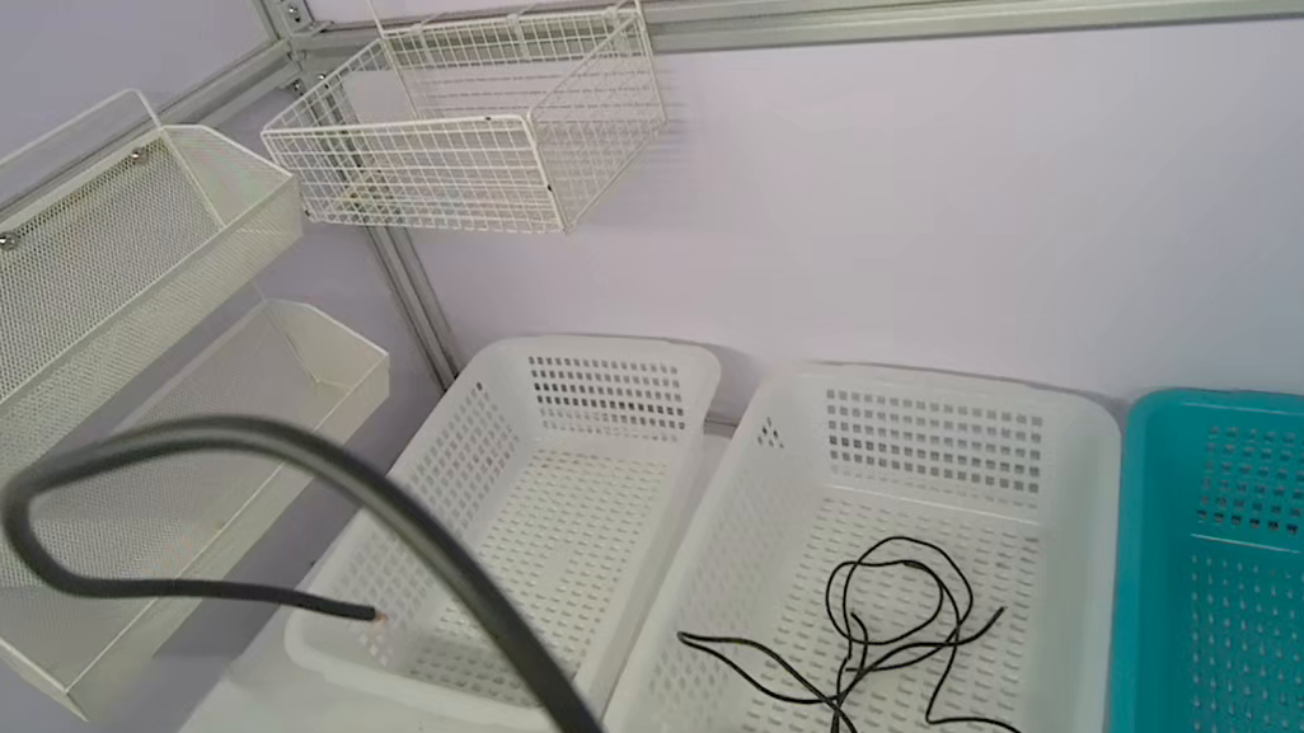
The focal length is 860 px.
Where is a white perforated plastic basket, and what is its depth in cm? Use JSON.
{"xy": [866, 454], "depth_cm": 71.7}
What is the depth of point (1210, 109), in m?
0.49
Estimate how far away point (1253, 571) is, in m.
0.59
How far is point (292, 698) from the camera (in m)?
0.73
